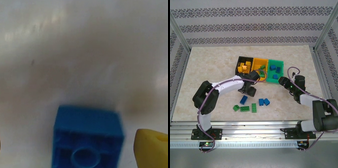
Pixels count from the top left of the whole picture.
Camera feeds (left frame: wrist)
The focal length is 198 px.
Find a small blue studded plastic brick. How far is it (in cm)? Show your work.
Pixel: (88, 147)
Edge pixels: (52, 144), (121, 149)
Apparent span = √((121 − 52)² + (149 − 144)²) = 69 px
Real span ≈ 3.2 cm
Distance = focal length × real span ÷ apparent span = 198 × 3.2 ÷ 69 = 9.2 cm
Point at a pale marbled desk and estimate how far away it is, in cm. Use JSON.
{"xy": [59, 19], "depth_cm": 9.5}
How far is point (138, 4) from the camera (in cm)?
8.9
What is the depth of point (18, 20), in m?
0.097
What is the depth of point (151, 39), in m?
0.094
